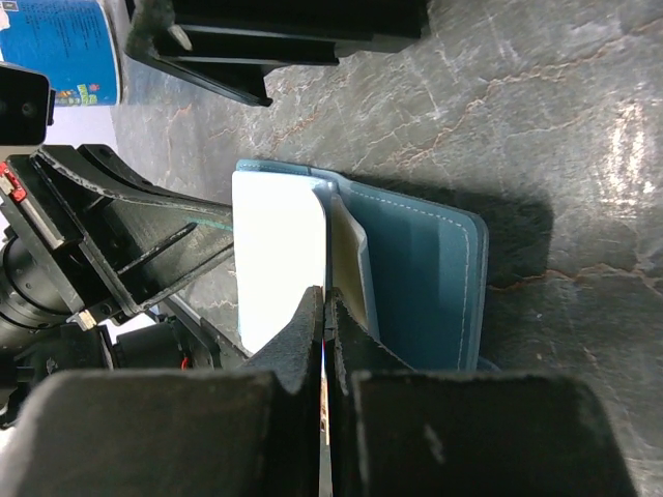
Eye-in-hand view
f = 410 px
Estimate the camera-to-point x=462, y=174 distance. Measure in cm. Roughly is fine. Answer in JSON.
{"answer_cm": 12}

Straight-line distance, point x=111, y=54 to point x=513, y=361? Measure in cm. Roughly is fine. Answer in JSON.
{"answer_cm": 50}

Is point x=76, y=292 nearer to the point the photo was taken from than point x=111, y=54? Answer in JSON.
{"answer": true}

